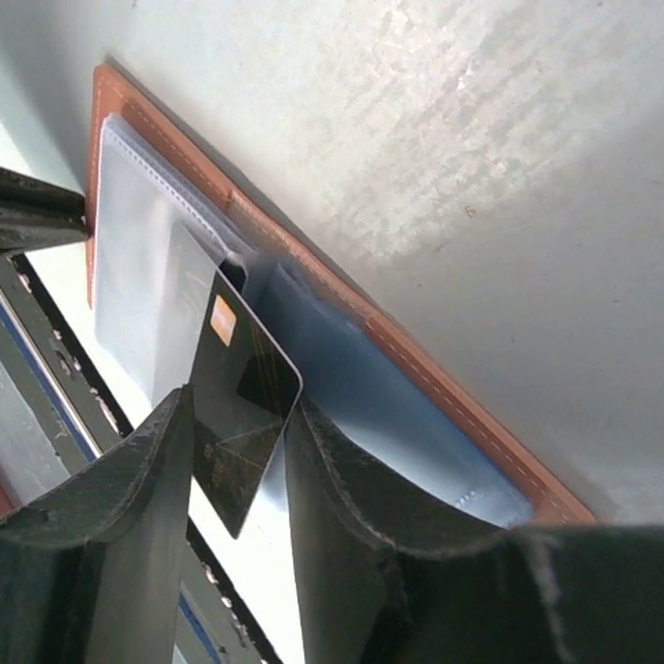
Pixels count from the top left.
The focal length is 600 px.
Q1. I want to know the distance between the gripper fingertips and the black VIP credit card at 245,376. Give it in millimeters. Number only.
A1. 6

